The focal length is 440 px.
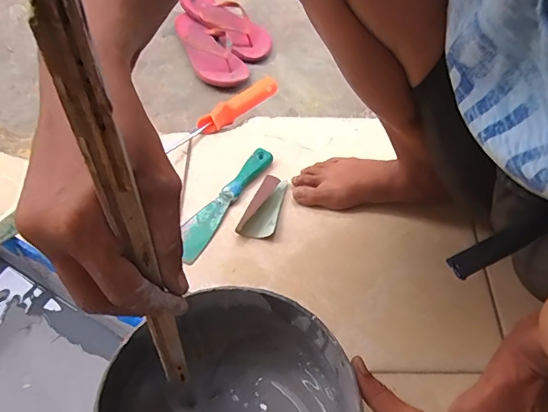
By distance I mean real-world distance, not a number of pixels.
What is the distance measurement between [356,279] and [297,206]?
13.4 cm

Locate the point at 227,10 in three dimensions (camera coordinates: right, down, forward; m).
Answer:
(-0.104, -0.433, 1.001)

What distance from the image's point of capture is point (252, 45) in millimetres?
993

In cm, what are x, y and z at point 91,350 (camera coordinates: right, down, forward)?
(-20.6, 16.4, 48.7)

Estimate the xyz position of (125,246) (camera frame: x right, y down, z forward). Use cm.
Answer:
(-6.9, 1.9, 20.2)

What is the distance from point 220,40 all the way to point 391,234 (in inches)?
25.40

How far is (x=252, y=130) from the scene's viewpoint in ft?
2.28

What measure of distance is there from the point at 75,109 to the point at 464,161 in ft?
1.23

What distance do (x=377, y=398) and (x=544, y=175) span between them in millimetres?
182

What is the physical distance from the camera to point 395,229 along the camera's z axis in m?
0.59

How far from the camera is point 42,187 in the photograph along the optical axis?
0.642 feet

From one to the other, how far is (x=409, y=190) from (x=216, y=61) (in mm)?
534

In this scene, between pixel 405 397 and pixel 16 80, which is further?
pixel 16 80

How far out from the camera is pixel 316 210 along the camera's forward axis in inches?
23.88

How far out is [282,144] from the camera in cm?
68.0

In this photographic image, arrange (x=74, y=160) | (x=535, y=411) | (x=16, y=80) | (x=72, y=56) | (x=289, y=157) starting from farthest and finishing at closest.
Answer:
1. (x=16, y=80)
2. (x=289, y=157)
3. (x=535, y=411)
4. (x=74, y=160)
5. (x=72, y=56)

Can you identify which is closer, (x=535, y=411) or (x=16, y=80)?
(x=535, y=411)

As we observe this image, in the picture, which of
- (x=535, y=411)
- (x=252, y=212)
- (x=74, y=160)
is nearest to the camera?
(x=74, y=160)

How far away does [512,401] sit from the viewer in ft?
1.43

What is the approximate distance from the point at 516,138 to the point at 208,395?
30.5 centimetres

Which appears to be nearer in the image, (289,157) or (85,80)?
(85,80)

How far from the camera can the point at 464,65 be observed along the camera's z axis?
283mm

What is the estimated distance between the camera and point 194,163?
2.175 ft
